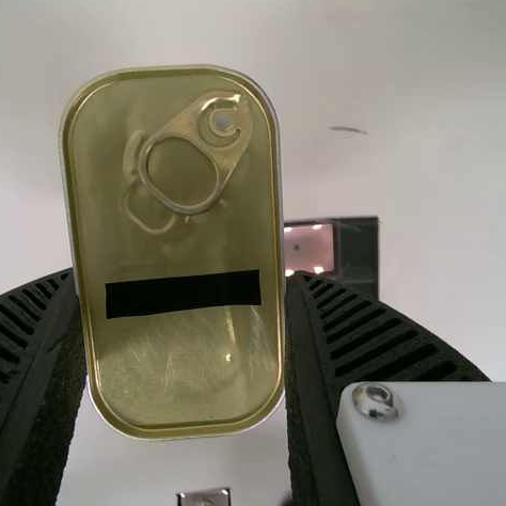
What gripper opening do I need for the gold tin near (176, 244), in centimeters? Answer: I'd estimate 5.7 cm.
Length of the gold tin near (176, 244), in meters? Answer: Maybe 0.101 m.
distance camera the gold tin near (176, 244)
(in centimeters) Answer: Somewhere near 11.2 cm.
